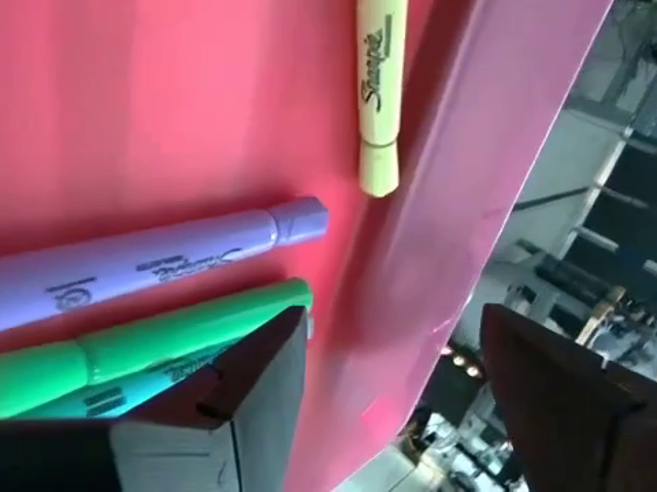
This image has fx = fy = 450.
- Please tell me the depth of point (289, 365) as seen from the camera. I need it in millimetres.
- 87 mm from the camera.
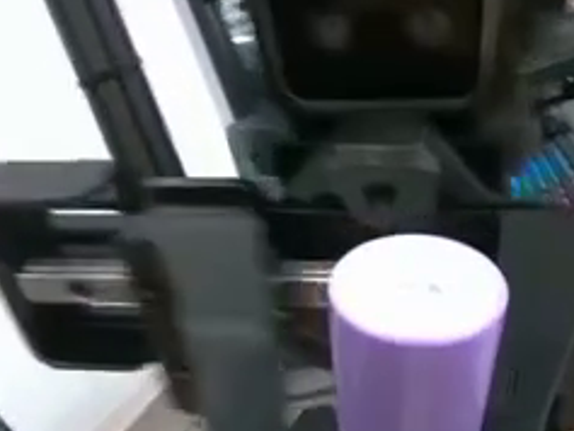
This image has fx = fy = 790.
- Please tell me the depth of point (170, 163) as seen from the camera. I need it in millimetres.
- 550 mm from the camera.
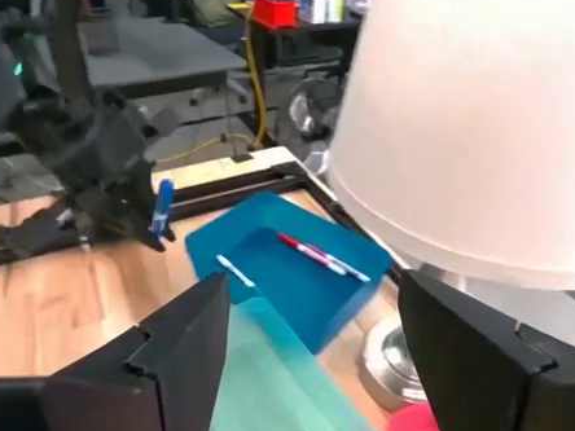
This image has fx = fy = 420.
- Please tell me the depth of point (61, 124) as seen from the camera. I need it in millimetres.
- 326 mm from the camera.
